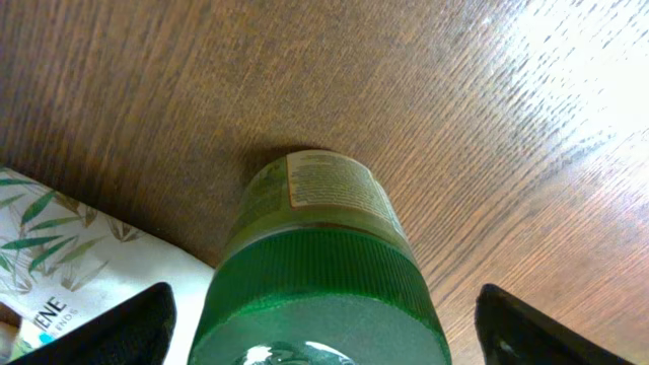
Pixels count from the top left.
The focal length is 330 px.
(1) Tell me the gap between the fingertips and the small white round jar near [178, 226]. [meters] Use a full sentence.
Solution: I'd need a view that shows the small white round jar, and this one doesn't.
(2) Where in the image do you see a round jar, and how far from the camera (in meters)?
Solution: [327, 188], 0.108 m
